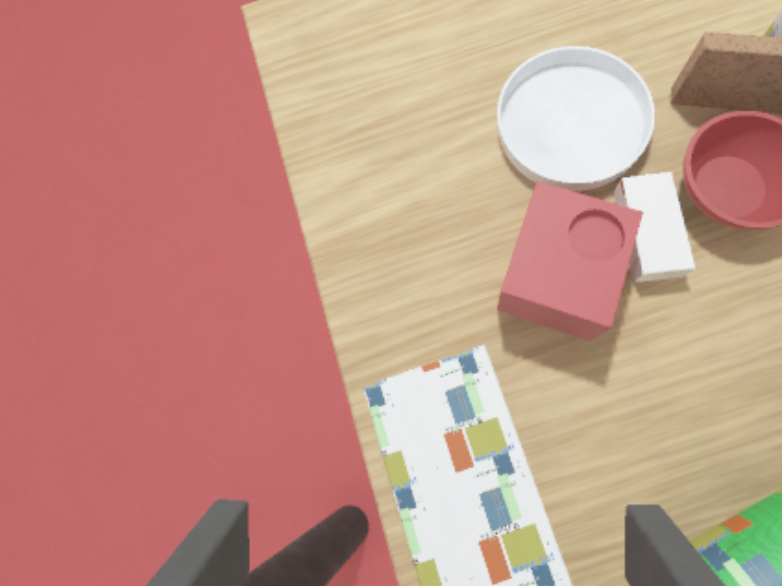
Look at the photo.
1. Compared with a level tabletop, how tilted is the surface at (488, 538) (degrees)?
About 0 deg
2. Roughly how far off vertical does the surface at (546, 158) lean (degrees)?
About 90 deg
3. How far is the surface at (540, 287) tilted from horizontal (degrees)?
About 0 deg
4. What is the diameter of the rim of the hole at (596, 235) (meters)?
About 0.03 m
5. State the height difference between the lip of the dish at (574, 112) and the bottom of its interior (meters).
About 0.02 m
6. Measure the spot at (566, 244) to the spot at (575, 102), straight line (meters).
About 0.15 m
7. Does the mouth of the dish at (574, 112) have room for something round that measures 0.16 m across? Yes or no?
No
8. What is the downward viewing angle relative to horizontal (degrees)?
About 75 deg
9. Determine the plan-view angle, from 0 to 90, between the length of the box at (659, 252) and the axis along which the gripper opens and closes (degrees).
About 84 deg
